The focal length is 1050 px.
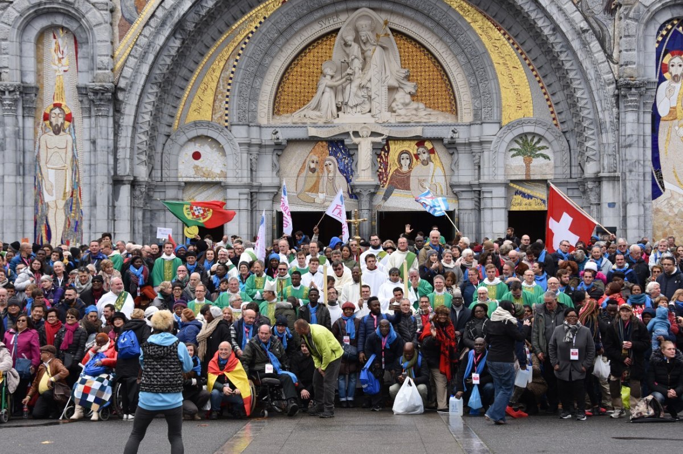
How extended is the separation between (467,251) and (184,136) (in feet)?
38.2

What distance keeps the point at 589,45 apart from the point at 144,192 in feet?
41.1

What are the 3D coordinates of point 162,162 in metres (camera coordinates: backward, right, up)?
(-29.28, -4.98, 1.78)

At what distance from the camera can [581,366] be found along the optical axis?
52.5 ft

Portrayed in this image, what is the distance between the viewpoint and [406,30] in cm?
2972

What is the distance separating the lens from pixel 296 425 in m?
15.4

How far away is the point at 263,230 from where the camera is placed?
22.5m

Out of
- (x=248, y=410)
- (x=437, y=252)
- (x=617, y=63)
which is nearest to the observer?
(x=248, y=410)

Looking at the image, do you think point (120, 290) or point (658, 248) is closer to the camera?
point (120, 290)

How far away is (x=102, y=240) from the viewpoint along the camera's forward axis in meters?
22.3

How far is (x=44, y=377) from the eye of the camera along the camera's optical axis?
16.7 metres

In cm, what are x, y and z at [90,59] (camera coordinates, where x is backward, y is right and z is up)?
(-2794, -665, 445)

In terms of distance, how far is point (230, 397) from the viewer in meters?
16.2

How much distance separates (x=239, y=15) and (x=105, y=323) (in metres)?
13.5

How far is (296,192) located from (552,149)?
23.9 feet

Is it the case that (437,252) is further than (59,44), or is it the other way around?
(59,44)

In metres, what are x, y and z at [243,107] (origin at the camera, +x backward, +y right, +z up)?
(-29.45, -2.75, 3.33)

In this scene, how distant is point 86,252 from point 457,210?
38.5 feet

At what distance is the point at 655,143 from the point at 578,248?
7.67m

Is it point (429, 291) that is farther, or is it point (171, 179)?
point (171, 179)

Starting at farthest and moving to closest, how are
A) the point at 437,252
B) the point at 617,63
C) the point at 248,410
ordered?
the point at 617,63 > the point at 437,252 > the point at 248,410

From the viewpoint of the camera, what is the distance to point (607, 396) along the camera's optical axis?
658 inches

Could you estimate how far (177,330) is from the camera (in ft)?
56.6
